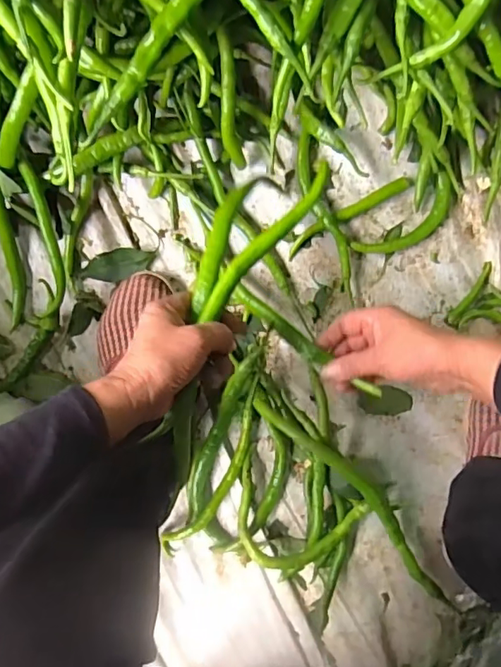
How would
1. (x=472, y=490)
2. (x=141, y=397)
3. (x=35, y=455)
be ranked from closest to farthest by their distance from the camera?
(x=35, y=455)
(x=141, y=397)
(x=472, y=490)

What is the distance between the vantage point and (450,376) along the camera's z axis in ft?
1.418

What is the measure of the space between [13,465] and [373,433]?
39.0cm

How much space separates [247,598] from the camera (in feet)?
2.072

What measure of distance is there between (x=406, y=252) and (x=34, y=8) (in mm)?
389

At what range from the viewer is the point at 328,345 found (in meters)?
0.506

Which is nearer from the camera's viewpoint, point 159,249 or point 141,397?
point 141,397

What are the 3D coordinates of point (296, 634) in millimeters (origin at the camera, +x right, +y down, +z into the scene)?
(54, 361, 641)

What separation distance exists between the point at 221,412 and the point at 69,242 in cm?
24.6

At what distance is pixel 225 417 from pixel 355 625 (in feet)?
0.989

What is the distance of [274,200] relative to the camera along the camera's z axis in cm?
55.9

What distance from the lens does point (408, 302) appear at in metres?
0.565

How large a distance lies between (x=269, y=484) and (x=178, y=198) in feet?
1.099

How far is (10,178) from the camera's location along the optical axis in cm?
52.3

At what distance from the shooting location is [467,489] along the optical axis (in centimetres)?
51.8

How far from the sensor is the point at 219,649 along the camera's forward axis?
0.647 metres

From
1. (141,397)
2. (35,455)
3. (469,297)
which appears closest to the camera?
(35,455)

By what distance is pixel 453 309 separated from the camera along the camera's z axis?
0.565 meters

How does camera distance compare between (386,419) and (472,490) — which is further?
(386,419)

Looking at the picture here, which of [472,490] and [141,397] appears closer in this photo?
[141,397]

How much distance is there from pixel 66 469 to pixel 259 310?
260 mm

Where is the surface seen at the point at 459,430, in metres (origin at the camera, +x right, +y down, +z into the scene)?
(0.226, 0.105, 0.578)

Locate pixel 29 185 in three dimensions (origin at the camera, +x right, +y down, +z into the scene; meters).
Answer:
(-0.216, -0.145, 0.523)
